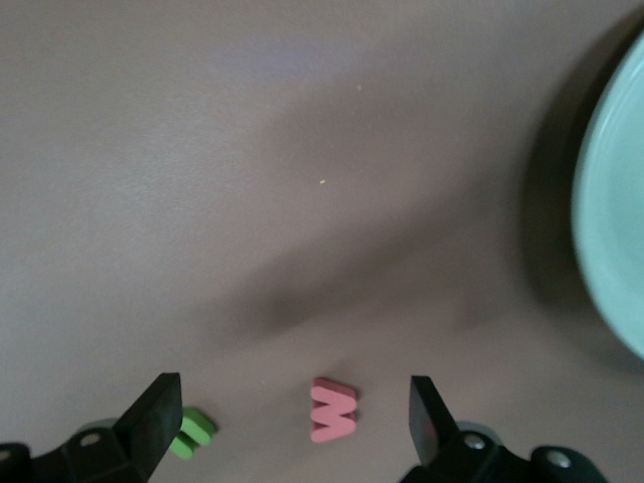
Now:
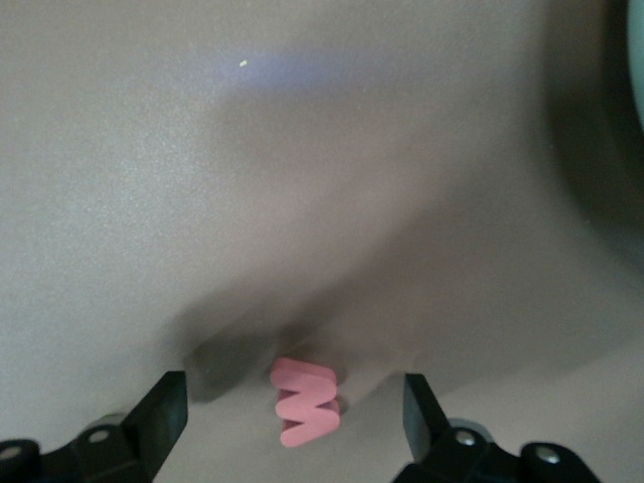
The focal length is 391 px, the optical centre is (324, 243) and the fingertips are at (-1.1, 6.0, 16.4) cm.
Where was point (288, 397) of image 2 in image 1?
[320, 406]
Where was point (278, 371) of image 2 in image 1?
[314, 388]
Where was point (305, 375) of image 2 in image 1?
[333, 392]
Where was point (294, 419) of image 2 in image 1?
[323, 422]
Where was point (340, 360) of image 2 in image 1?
[359, 382]
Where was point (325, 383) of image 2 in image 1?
[348, 399]
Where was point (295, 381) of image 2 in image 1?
[326, 396]
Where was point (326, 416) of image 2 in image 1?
[347, 422]
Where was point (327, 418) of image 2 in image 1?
[348, 423]
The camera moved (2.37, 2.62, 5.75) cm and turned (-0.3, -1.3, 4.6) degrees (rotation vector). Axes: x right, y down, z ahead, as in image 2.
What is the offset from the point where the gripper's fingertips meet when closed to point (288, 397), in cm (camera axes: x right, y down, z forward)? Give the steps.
In image 1: (320, 406)
Lens distortion: small
Corrected for the turn = (320, 406) rotated by (0.3, 1.3, -4.6) degrees = (342, 403)
Shift in x = 342 - 288 = 54 px
Pixels from centre = 342 - 324 = 18 px
Depth = (focal length * move right - pixels from centre * move ahead) / shift = (391 * 2.37 - 18 * 5.75) / 54 = (926.67 - 103.5) / 54 = 823.17 / 54 = 15.2 cm
Right of the camera = (x - centre x) * depth / focal length = (288 - 324) * 15.2 / 391 = -1.4 cm
Down from the camera = (y - centre y) * depth / focal length = (397 - 243) * 15.2 / 391 = 6.0 cm
From the fingertips = (right, down, depth) - fingertips = (-1.4, 6.0, 15.2) - (-1.1, 6.0, 16.4) = (-0.3, 0.0, -1.2) cm
Would closing now pinch that exact spot? yes
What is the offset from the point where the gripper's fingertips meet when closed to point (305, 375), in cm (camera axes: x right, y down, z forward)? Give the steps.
In image 1: (333, 392)
Lens distortion: small
Corrected for the turn = (333, 392) rotated by (0.3, 1.3, -4.6) degrees = (354, 388)
Shift in x = 354 - 305 = 49 px
Pixels from centre = 354 - 324 = 30 px
Depth = (focal length * move right - pixels from centre * move ahead) / shift = (391 * 2.37 - 30 * 5.75) / 49 = (926.67 - 172.5) / 49 = 754.17 / 49 = 15.4 cm
Right of the camera = (x - centre x) * depth / focal length = (305 - 324) * 15.4 / 391 = -0.7 cm
Down from the camera = (y - centre y) * depth / focal length = (375 - 243) * 15.4 / 391 = 5.2 cm
From the fingertips = (right, down, depth) - fingertips = (-0.7, 5.2, 15.4) - (-1.1, 6.0, 16.4) = (0.4, -0.8, -1.0) cm
Would closing now pinch that exact spot? yes
